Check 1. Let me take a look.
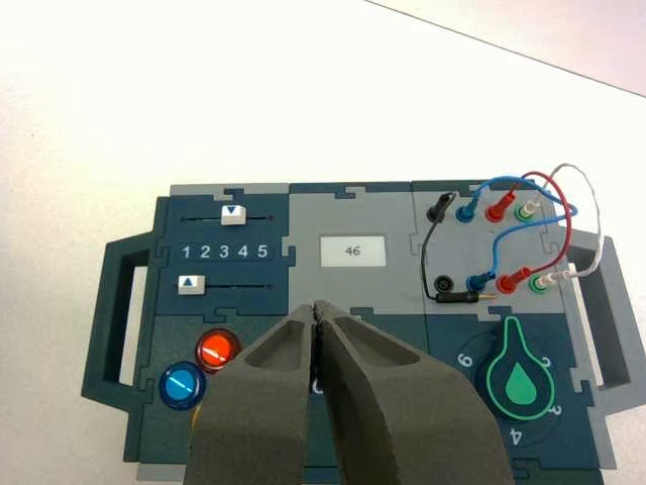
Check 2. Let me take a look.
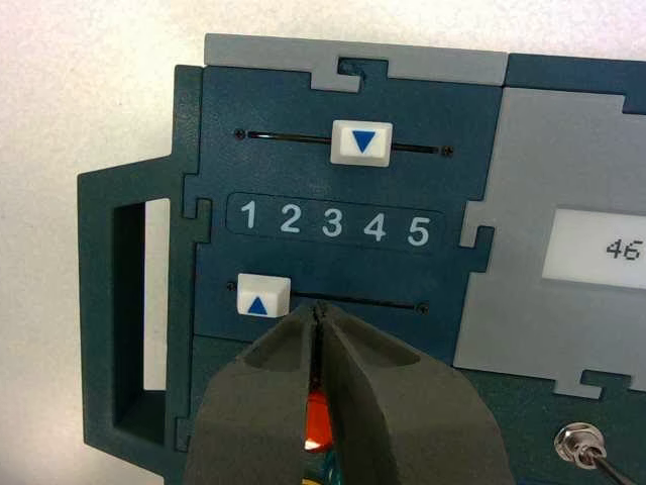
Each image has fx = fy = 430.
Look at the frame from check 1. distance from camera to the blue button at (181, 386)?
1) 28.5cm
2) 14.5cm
1)
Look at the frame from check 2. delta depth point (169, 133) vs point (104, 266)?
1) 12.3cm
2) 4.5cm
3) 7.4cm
3)
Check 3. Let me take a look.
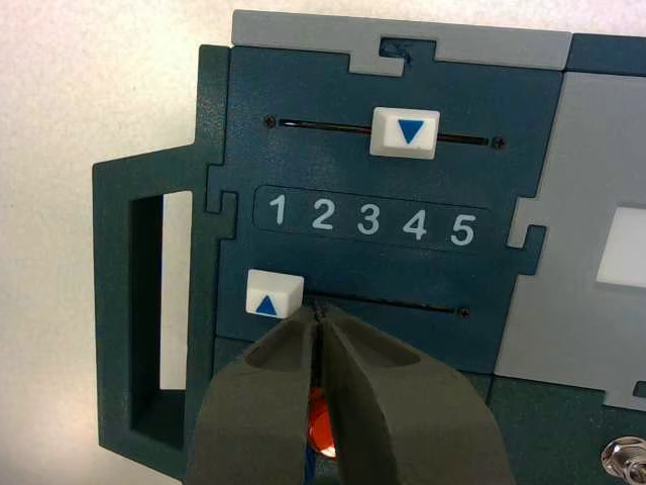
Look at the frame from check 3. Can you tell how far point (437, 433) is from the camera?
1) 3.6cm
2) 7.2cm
2)
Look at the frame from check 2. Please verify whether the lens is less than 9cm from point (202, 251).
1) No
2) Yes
1)
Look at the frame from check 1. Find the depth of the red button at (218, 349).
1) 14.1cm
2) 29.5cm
2)
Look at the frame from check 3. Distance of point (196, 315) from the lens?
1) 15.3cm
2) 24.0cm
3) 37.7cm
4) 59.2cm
1)
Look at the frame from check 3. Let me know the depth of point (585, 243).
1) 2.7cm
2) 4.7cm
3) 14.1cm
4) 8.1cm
3)
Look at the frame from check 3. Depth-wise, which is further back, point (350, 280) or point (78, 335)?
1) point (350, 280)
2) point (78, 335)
2)
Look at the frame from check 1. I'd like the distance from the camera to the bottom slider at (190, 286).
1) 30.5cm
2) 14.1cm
1)
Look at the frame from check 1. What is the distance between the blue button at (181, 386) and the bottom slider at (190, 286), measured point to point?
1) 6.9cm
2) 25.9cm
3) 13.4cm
1)
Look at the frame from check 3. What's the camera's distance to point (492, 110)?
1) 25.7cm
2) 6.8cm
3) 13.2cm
3)
